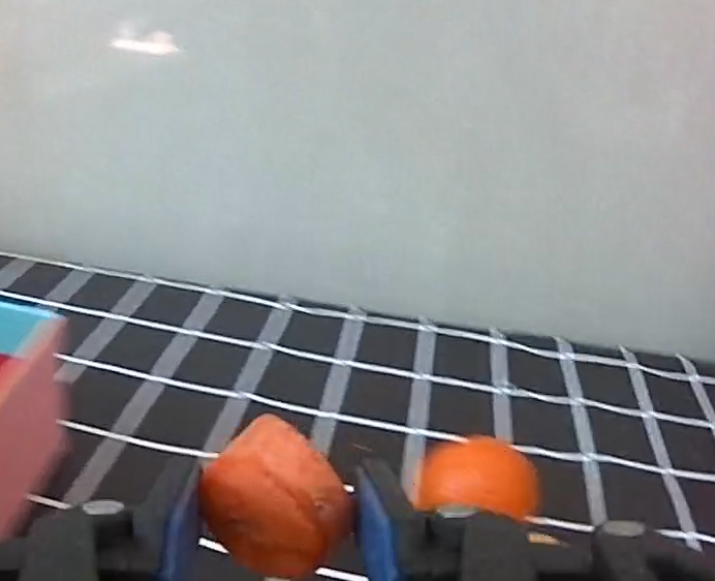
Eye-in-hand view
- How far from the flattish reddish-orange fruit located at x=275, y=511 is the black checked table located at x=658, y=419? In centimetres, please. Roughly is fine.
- Approximately 30 cm
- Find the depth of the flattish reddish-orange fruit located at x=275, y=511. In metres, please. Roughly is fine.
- Approximately 0.12 m
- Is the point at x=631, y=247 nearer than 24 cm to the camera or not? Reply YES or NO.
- NO
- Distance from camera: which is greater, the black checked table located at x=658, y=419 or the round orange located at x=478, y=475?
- The black checked table
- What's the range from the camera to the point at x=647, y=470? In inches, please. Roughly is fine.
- Approximately 13 in
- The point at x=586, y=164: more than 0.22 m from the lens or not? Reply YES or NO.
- YES
